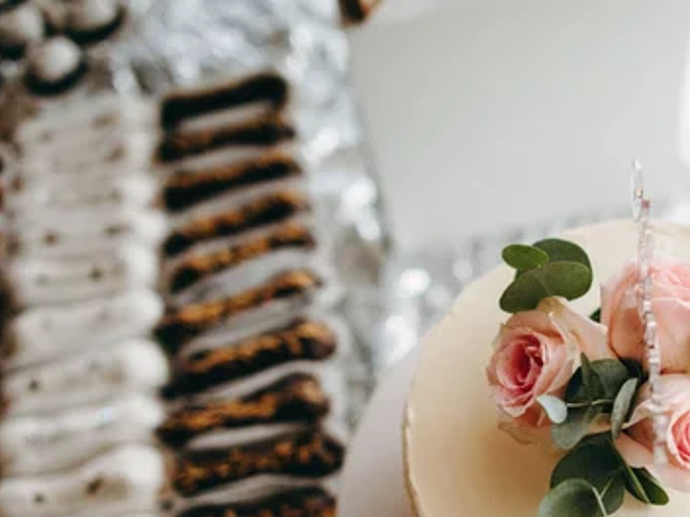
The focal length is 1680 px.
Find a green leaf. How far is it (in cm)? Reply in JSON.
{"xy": [545, 284], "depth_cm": 69.7}
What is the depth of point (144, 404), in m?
0.996
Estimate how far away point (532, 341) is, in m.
0.672
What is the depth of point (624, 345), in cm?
67.0
